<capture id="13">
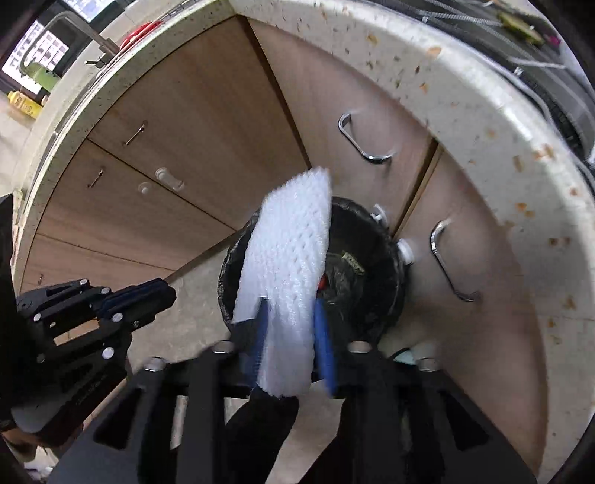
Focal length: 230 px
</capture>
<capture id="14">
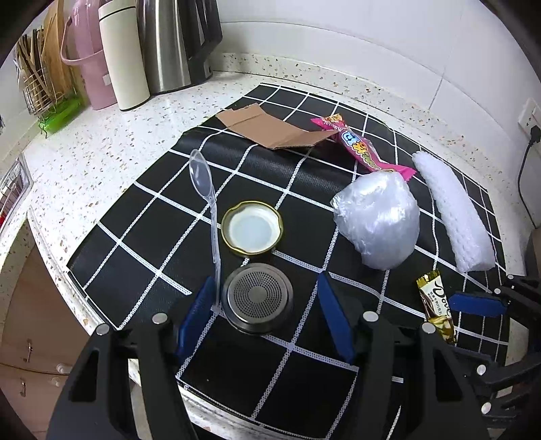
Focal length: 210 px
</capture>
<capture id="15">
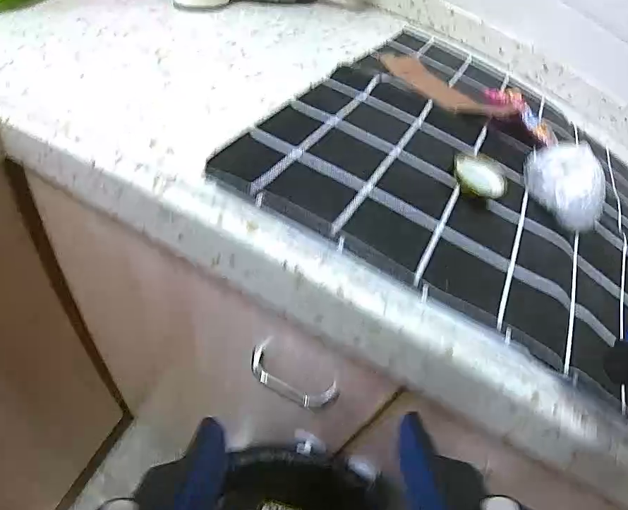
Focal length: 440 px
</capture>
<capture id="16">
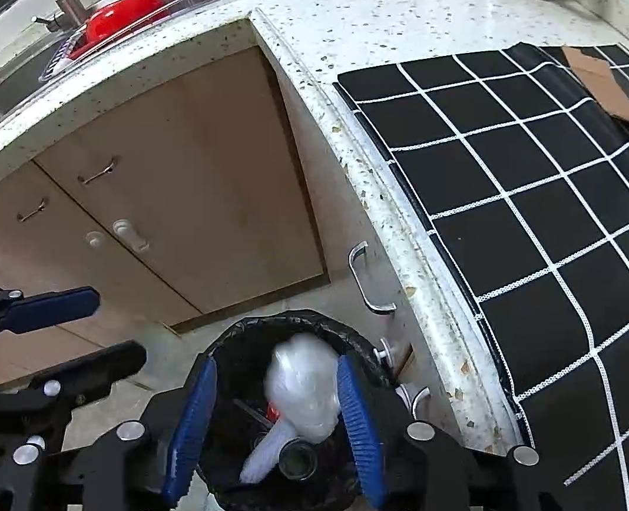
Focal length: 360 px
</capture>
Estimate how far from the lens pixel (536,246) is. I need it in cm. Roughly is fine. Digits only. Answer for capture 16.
16
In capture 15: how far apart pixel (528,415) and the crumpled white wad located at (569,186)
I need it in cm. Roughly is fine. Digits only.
16
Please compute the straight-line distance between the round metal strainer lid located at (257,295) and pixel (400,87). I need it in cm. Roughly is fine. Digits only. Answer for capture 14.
41
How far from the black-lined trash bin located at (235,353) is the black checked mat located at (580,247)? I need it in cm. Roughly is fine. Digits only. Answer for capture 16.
39
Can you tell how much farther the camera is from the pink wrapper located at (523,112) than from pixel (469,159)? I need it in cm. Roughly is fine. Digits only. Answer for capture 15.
5
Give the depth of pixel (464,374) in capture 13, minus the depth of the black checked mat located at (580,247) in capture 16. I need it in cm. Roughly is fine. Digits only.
5
